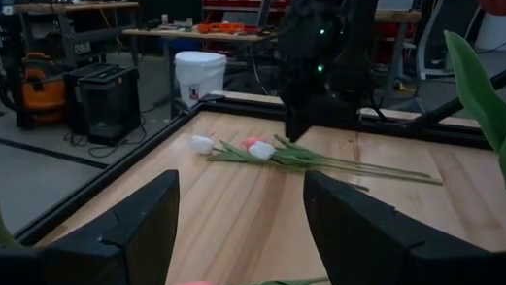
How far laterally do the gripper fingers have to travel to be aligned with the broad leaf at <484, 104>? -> Right: 13.3 centimetres.
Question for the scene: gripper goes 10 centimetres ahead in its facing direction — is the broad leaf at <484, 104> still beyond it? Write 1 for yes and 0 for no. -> 0
